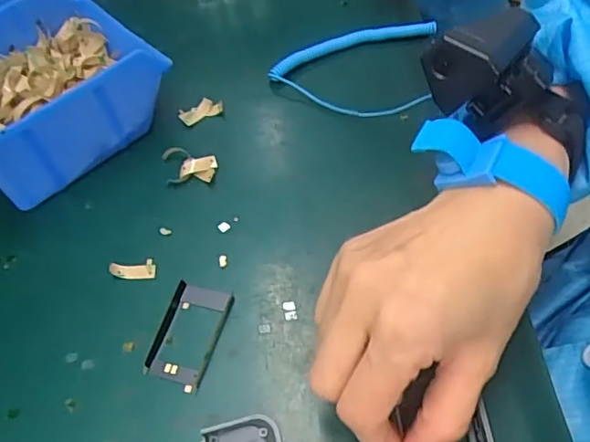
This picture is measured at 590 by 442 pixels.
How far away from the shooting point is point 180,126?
0.370m

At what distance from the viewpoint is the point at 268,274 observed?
0.998 feet

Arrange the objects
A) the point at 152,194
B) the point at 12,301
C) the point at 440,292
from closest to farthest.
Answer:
the point at 440,292
the point at 12,301
the point at 152,194

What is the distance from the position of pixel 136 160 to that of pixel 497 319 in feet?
0.821

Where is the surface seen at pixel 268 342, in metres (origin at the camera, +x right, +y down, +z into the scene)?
(-0.014, 0.063, 0.282)

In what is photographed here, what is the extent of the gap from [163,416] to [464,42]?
222mm

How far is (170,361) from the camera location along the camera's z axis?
28.0 centimetres

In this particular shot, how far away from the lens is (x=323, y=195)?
33.6 centimetres

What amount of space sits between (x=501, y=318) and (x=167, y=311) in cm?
17.2

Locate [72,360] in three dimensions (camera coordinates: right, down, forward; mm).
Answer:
(-117, 73, 284)

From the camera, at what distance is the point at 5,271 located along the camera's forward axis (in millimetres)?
318

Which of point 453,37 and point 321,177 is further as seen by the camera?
point 321,177

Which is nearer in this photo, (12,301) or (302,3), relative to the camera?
(12,301)

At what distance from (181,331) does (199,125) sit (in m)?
0.150

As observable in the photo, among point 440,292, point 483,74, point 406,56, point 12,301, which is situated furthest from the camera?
point 406,56

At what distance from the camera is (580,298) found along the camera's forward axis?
1.296 ft

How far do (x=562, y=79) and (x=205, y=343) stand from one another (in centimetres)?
22.1

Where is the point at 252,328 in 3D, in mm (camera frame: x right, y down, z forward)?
(-23, 57, 287)

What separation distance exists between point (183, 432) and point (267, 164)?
17.1 cm

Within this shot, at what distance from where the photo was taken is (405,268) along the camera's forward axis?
0.212 meters

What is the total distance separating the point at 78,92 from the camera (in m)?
0.312

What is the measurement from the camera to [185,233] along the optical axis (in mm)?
325

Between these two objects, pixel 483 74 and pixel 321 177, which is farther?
pixel 321 177
